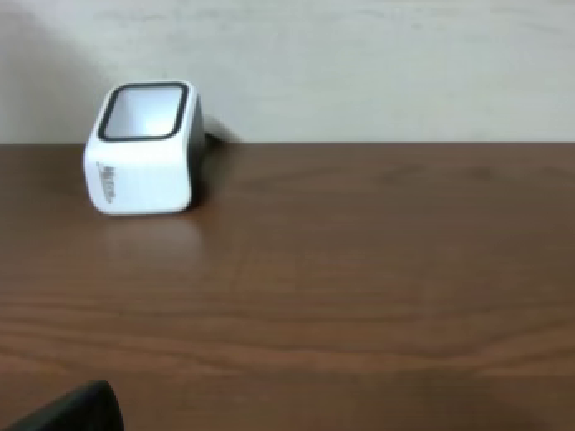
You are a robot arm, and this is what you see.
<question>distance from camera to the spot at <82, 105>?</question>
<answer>648mm</answer>
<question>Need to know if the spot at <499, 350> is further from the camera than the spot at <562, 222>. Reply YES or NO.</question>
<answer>NO</answer>
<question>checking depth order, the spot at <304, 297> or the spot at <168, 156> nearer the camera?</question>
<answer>the spot at <304, 297></answer>
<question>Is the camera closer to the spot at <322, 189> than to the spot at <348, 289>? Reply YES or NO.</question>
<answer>NO</answer>
